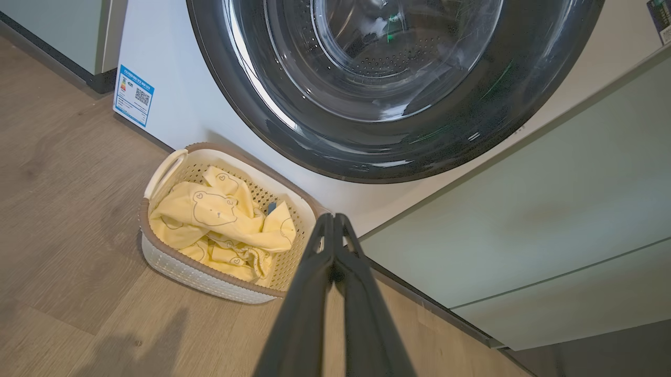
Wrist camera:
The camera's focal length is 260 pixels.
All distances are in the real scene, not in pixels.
Straight-line distance, point (458, 65) to point (493, 302): 0.725 meters.
In camera coordinates, point (458, 65) has a depth of 0.355 meters.
The camera is separated from point (493, 302) by 0.770 meters.
Comparing point (453, 253) with point (477, 118), the nearer to the camera is point (477, 118).
Measured from the camera, point (538, 80) is 0.320 meters away.
Point (587, 265) appears at a camera distance of 0.604 meters.
The range from the camera to point (609, 91) is 0.351 meters.
